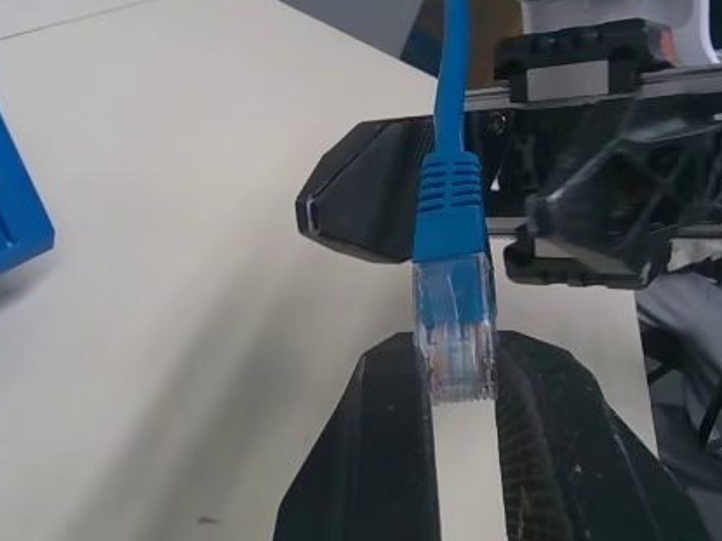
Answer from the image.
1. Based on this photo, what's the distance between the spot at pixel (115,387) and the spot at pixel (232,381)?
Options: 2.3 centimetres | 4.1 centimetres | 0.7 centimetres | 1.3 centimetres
4.1 centimetres
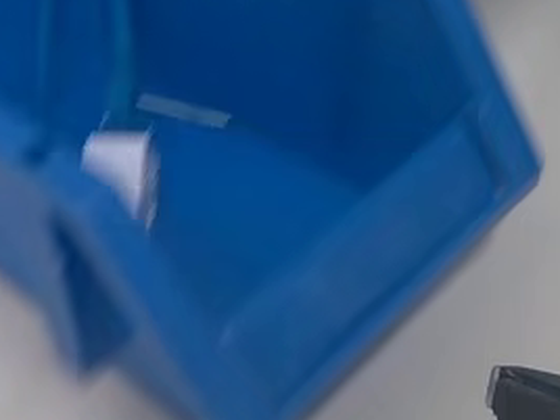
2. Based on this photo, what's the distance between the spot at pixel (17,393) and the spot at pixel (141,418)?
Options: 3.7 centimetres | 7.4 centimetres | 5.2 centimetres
3.7 centimetres
